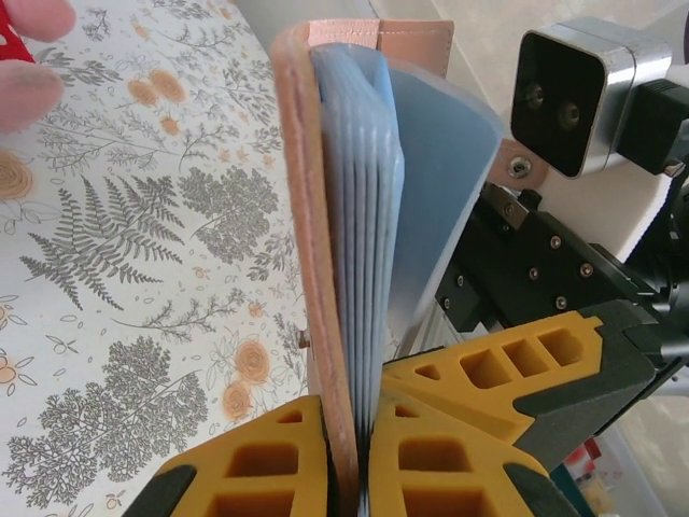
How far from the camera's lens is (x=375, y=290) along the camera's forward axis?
6.5 cm

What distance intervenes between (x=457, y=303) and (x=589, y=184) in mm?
74

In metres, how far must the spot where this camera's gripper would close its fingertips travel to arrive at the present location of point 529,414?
0.04

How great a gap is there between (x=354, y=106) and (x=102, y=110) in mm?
394

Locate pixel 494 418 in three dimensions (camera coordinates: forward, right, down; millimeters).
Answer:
(97, 36, 37)

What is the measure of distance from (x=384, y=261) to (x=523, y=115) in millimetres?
126

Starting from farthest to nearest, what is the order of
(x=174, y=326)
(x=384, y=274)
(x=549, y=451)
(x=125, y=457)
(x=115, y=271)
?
(x=174, y=326)
(x=115, y=271)
(x=125, y=457)
(x=549, y=451)
(x=384, y=274)

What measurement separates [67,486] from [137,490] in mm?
42

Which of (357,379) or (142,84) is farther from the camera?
(142,84)

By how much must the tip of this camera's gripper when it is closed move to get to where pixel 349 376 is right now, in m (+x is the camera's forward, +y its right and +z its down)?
(-0.025, 0.000, -0.016)

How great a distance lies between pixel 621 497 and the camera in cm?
83.6

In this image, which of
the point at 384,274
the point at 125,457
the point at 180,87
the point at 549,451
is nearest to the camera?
the point at 384,274

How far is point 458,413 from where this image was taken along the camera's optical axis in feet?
0.33

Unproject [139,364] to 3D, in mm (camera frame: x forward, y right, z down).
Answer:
(303, -144, 76)

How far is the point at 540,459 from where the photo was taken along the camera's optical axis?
113mm

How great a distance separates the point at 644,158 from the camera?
0.13 meters

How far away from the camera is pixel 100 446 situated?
0.26 meters

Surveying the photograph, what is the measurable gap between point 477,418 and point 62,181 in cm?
33.6

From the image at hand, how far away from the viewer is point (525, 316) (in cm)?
16.8

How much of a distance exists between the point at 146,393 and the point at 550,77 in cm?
30.5

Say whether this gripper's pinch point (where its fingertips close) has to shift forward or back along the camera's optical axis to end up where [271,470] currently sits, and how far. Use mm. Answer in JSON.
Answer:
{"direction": "back", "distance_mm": 21}

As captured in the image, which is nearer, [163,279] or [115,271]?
[115,271]

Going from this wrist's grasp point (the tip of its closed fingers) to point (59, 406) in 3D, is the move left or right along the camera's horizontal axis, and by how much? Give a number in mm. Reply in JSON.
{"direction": "left", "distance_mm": 172}

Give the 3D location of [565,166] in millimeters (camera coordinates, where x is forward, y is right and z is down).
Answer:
(148, 80, -33)

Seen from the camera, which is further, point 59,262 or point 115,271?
point 115,271

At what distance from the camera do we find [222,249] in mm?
415

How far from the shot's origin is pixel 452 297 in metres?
0.20
